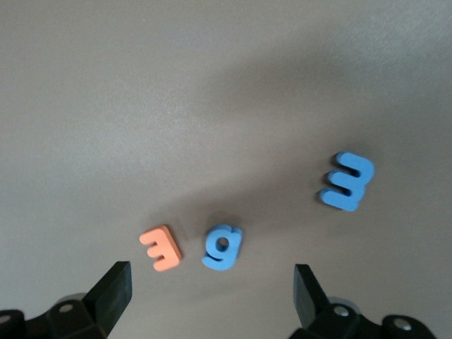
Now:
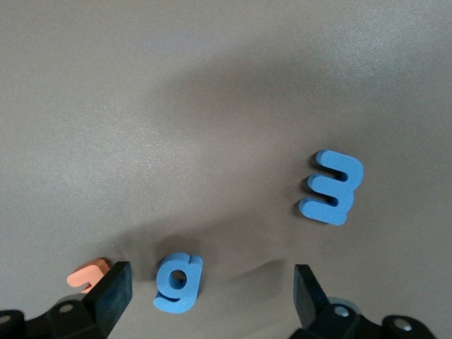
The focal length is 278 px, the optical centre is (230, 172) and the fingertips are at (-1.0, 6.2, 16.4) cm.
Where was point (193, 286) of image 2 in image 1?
[233, 250]
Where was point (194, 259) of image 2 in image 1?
[235, 229]
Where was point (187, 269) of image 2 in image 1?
[229, 237]
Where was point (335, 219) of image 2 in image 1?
[348, 206]
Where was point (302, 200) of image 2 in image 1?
[323, 190]
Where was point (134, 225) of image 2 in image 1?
[189, 199]
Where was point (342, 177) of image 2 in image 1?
[356, 173]
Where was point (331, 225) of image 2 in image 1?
[345, 211]
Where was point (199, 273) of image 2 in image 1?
[239, 241]
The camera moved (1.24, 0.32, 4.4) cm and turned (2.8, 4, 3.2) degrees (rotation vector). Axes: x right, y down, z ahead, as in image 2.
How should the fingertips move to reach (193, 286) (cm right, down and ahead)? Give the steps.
In image 1: (233, 250)
Lens distortion: small
Without the rotation = (233, 250) rotated by (-2.8, -4, -3.2) degrees = (218, 265)
Disparity in x = 218 - 193 = 25 px
Pixels from centre = 218 - 230 = -12 px
Depth = (focal length × move right - pixels from centre × move ahead) / disparity = (278 × 1.24 - (-12) × 4.4) / 25 = (344.72 - (-52.8)) / 25 = 397.52 / 25 = 15.9 cm
Right of the camera = (x - centre x) × depth / focal length = (193 - 230) × 15.9 / 278 = -2.1 cm
Down from the camera = (y - centre y) × depth / focal length = (286 - 172) × 15.9 / 278 = 6.5 cm
From the fingertips = (right, down, depth) - fingertips = (-2.1, 6.5, 15.9) - (-1.0, 6.2, 16.4) = (-1.1, 0.3, -0.5) cm
If I closed now, would that point be between the fingertips? yes
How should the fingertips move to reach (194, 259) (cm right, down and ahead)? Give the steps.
In image 1: (235, 229)
Lens distortion: small
Without the rotation = (235, 229) rotated by (-2.8, -4, -3.2) degrees = (219, 244)
Disparity in x = 219 - 194 = 25 px
Pixels from centre = 219 - 230 = -11 px
Depth = (focal length × move right - pixels from centre × move ahead) / disparity = (278 × 1.24 - (-11) × 4.4) / 25 = (344.72 - (-48.4)) / 25 = 393.12 / 25 = 15.7 cm
Right of the camera = (x - centre x) × depth / focal length = (194 - 230) × 15.7 / 278 = -2.0 cm
Down from the camera = (y - centre y) × depth / focal length = (259 - 172) × 15.7 / 278 = 4.9 cm
From the fingertips = (right, down, depth) - fingertips = (-2.0, 4.9, 15.7) - (-1.0, 6.2, 16.4) = (-1.0, -1.3, -0.7) cm
If I closed now, would that point be between the fingertips? maybe
